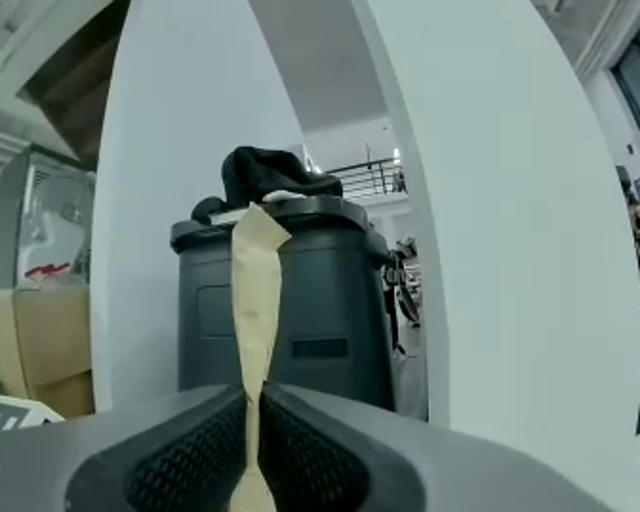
camera depth of the point at (117, 276): 0.677 m
the point at (479, 10) vs the point at (199, 297) farther: the point at (199, 297)
estimated 3D distance, the point at (42, 126) to the point at (172, 73): 1.731 m
point-to-point distance the point at (199, 297)–the point at (155, 284): 0.276 m
